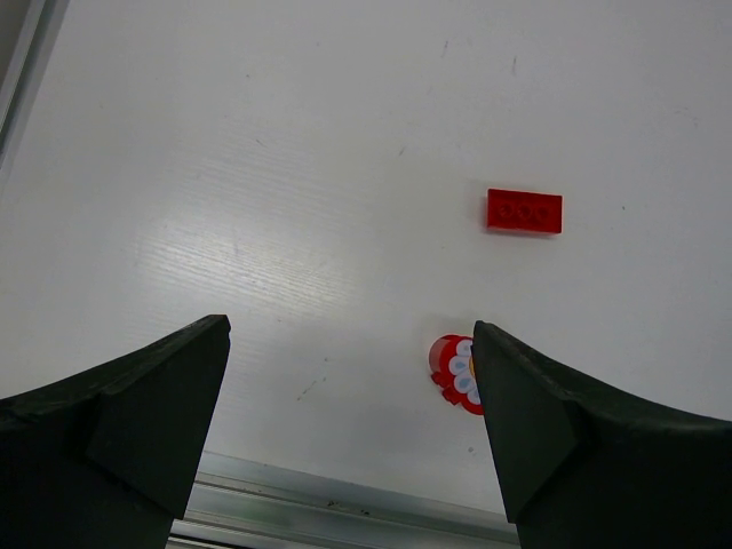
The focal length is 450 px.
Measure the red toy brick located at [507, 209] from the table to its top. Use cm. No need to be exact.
Its top is 2 centimeters up.
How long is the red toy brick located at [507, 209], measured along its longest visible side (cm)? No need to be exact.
close to 6 centimeters
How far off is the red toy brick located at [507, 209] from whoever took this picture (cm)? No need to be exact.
Somewhere near 37 centimeters.
